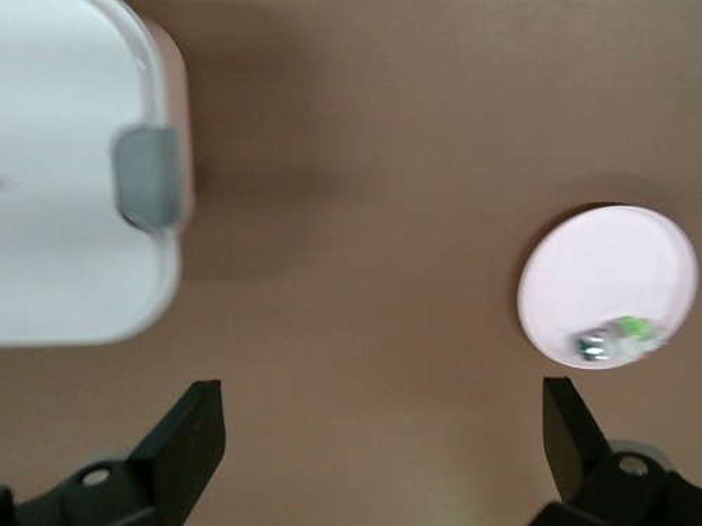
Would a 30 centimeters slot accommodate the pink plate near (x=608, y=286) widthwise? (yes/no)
yes

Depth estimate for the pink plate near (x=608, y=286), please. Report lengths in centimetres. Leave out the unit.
56.8

